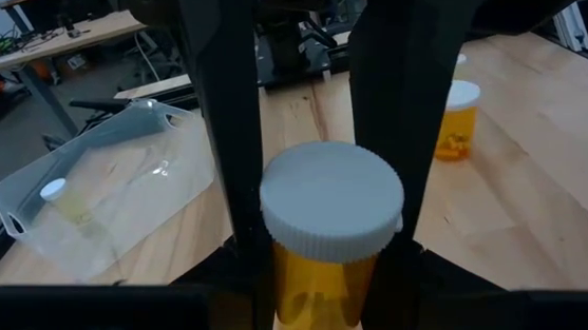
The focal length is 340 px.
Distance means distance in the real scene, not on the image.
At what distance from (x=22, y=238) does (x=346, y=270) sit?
12.63 inches

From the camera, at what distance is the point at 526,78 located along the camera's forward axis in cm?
42.5

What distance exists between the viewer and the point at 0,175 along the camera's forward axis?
8.507ft

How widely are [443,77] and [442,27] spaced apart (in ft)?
0.036

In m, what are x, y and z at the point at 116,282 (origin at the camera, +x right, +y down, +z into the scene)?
(-0.169, 0.111, 0.319)

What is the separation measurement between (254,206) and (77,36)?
2.507 m

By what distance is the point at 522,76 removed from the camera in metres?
0.431

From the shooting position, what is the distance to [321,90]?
20.96 inches

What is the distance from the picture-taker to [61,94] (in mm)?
3675

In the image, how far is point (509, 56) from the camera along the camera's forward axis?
477mm

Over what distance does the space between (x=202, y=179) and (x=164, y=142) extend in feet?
0.481

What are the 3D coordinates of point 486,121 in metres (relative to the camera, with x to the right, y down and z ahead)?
(0.210, -0.047, 0.376)

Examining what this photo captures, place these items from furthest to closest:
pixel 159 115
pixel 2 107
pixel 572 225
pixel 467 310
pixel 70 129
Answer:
pixel 2 107, pixel 70 129, pixel 159 115, pixel 572 225, pixel 467 310

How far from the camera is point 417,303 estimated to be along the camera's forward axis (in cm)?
6.1

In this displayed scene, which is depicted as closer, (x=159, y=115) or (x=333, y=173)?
(x=333, y=173)

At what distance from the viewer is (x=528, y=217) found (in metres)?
0.272

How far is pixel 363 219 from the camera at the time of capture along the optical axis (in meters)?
0.061

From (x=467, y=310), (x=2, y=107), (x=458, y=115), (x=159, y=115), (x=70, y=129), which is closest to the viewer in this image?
(x=467, y=310)

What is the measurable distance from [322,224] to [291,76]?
1.685ft

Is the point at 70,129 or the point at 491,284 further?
the point at 70,129

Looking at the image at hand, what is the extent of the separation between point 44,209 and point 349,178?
0.395 meters

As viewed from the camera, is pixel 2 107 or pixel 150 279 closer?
pixel 150 279

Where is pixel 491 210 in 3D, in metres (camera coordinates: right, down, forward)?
(0.164, 0.038, 0.285)
